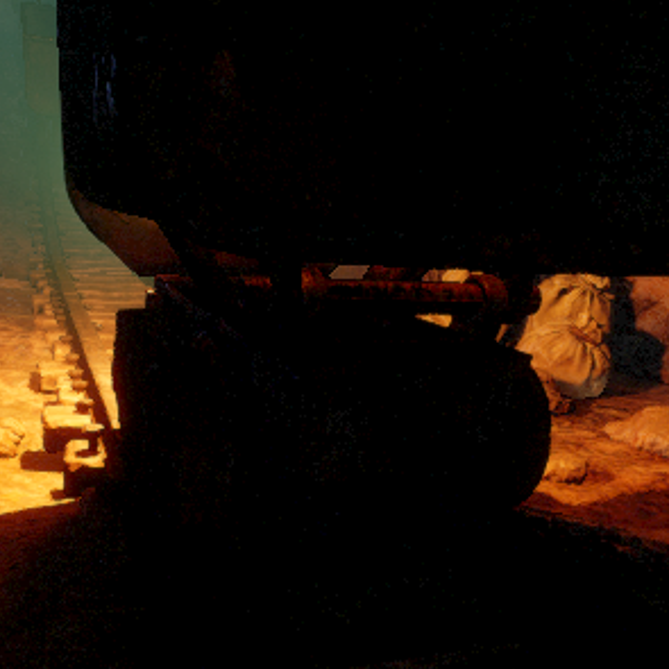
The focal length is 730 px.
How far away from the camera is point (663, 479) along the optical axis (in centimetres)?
273

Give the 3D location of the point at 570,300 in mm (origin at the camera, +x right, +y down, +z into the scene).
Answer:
(1347, -141, 4399)

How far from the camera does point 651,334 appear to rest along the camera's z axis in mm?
4427

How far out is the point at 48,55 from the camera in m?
8.35

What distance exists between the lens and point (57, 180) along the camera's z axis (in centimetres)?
889

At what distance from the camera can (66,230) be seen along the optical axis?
25.9 feet

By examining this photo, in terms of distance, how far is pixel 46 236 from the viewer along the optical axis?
7.41 meters

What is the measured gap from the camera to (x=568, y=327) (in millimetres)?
4079

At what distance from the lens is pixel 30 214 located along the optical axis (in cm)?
820

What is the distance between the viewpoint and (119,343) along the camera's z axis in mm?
1992
